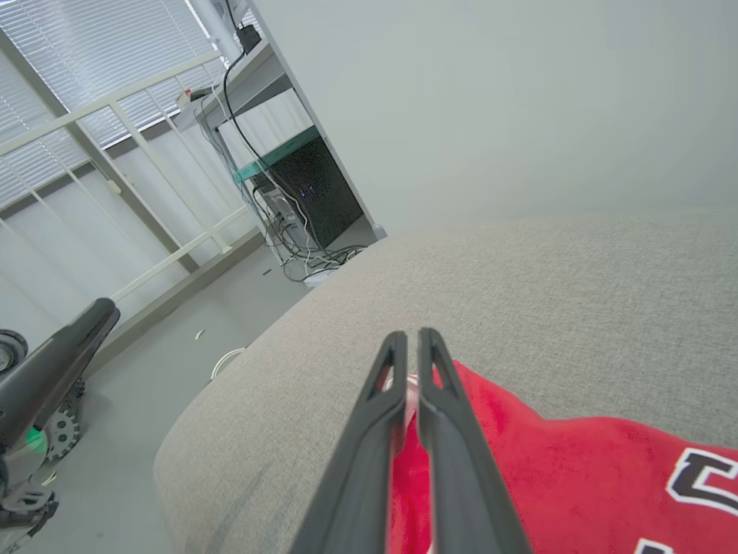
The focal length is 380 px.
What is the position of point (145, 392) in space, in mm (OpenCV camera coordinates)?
(-882, 459, 1554)

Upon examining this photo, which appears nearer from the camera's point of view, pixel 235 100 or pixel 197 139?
pixel 235 100

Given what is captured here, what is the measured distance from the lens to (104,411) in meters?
1.543

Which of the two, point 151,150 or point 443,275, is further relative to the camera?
point 151,150

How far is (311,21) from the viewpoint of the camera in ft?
2.763

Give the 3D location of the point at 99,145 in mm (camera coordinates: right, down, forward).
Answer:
(-1359, -663, 2087)

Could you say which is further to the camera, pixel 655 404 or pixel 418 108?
pixel 418 108

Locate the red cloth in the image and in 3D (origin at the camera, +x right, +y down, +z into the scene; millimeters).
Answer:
[607, 477], at (99, 83, 141)

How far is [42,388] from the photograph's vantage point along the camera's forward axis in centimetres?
18.7

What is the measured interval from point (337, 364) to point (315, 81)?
2.620ft

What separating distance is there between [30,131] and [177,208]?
2.280ft

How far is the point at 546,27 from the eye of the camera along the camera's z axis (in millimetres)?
547

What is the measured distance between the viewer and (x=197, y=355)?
5.263 ft

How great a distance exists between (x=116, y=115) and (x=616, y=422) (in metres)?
2.534

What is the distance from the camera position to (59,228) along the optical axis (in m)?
2.044

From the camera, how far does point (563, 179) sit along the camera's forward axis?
0.657 meters

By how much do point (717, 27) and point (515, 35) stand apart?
261 millimetres

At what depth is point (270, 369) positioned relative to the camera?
1.458 feet
